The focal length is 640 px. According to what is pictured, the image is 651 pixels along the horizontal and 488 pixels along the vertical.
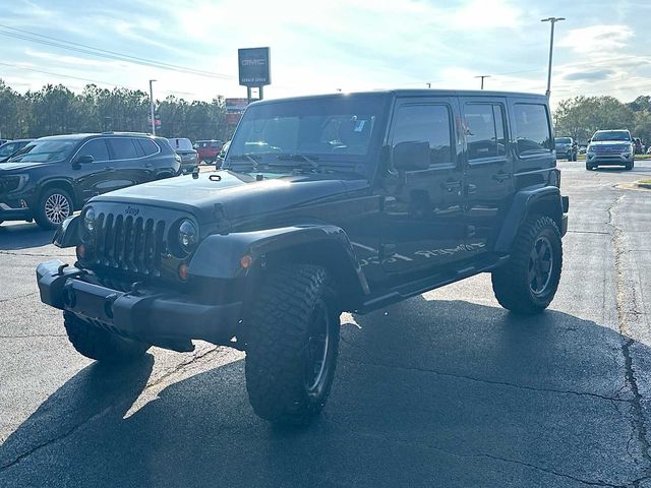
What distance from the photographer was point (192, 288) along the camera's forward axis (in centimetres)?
360

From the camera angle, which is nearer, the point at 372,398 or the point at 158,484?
the point at 158,484

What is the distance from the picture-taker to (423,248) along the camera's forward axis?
5035 mm

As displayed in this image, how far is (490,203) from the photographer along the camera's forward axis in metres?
5.75

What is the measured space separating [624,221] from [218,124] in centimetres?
6827

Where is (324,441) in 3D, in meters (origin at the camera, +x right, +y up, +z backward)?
(0.00, -1.12, -3.64)

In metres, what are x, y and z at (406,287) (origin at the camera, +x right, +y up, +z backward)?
(0.61, -0.33, -4.85)

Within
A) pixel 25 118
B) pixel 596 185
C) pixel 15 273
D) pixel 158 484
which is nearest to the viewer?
pixel 158 484

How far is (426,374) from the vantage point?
15.3 ft

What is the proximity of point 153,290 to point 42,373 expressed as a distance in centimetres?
165

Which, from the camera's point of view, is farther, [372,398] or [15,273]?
[15,273]

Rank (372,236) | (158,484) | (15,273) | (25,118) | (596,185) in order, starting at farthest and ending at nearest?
(25,118) → (596,185) → (15,273) → (372,236) → (158,484)

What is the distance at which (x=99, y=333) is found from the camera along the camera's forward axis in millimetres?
4508

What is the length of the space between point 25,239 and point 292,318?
30.1ft

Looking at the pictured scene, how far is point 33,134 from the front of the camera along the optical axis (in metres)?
56.9

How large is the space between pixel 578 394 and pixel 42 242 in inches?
363

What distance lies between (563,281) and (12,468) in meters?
6.28

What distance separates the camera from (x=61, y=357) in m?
5.03

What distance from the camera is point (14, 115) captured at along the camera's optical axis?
55.4 meters

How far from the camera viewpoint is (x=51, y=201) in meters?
12.1

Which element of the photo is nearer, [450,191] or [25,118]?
[450,191]

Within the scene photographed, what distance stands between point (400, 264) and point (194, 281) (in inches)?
71.9

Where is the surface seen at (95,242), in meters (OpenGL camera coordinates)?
(-1.49, 0.01, -4.14)
